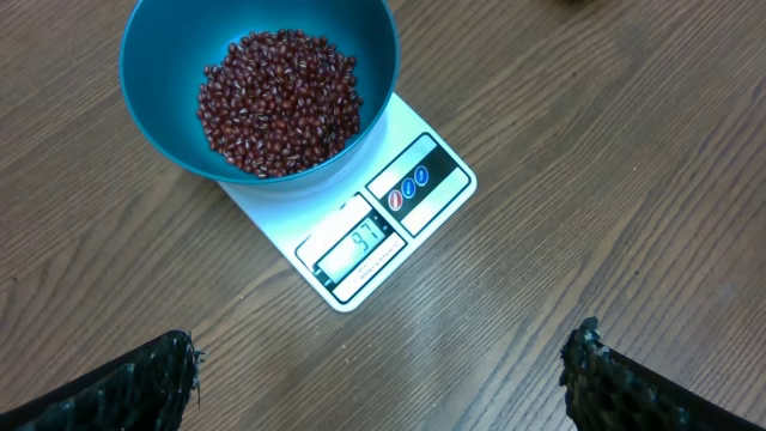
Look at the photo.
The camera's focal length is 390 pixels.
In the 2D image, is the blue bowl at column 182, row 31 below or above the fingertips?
above

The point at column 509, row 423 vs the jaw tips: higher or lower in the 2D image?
lower

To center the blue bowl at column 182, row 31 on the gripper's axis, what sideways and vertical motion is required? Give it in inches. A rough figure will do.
6 in to the left, 3 in up

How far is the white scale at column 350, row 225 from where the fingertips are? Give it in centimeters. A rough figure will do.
~20 cm

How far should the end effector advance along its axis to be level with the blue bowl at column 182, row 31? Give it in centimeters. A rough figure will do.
~23 cm

